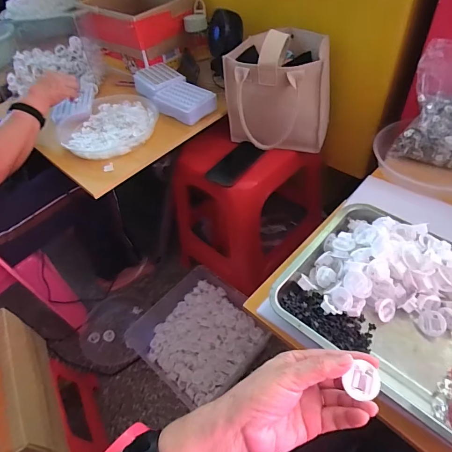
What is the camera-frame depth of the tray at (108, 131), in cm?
89.9
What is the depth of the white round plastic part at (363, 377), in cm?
31.7
